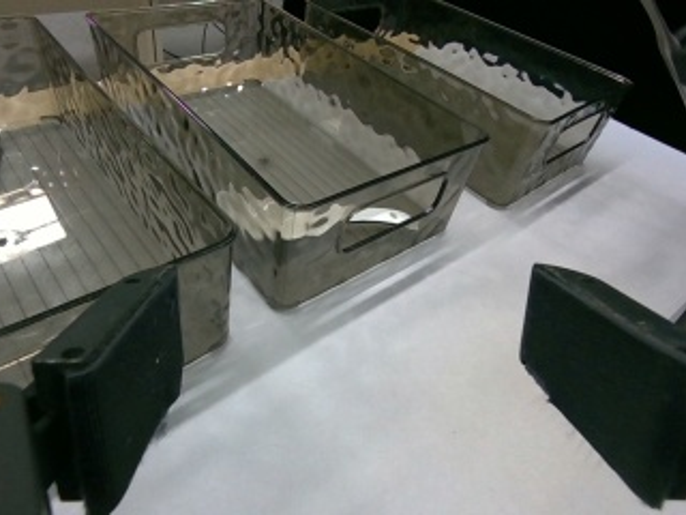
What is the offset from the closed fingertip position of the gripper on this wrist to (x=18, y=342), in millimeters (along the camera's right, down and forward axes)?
(-109, 21, 30)

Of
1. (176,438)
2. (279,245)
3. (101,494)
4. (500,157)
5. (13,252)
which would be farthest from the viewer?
(500,157)

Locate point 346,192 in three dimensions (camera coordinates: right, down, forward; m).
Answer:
(0.001, -0.031, 0.223)

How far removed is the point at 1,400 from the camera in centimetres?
5.9

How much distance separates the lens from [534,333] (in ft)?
0.31

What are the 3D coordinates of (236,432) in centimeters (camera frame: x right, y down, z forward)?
(-4.8, 7.9, 20.6)

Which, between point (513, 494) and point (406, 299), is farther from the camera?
point (406, 299)

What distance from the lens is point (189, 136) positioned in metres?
0.26

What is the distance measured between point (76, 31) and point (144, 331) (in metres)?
0.36

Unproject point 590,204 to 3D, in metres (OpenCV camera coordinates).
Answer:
(0.208, -0.044, 0.402)

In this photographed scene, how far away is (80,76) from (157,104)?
0.05 meters

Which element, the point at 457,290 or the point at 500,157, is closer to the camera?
the point at 457,290

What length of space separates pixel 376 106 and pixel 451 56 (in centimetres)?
21.3

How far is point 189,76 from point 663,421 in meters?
0.43

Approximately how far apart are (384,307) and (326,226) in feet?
0.24

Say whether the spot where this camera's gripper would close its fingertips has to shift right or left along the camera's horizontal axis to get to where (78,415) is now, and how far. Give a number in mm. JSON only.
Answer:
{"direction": "left", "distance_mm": 40}

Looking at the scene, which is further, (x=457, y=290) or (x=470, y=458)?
(x=457, y=290)

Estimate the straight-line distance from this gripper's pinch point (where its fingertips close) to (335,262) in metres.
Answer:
0.15

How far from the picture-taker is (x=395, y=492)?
0.20 m

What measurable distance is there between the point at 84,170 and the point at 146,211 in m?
0.08

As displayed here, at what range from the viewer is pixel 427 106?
31.5 centimetres

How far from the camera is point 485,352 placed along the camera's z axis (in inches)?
10.47

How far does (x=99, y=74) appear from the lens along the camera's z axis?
13.80 inches

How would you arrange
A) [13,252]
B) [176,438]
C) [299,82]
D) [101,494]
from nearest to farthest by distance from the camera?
[101,494] → [176,438] → [13,252] → [299,82]

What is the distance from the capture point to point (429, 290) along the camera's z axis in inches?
11.55

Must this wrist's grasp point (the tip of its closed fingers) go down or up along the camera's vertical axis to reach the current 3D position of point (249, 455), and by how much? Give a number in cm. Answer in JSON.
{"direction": "down", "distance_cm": 8.0}

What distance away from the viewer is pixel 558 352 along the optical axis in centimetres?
8.9
